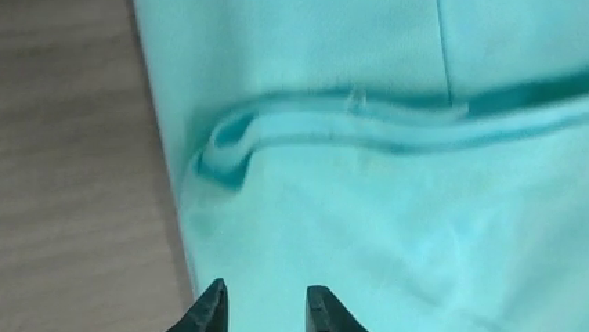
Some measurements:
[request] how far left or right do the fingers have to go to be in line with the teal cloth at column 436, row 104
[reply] Should be 0.062m right.
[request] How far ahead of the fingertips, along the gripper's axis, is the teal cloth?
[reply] About 0.083m, forward only.
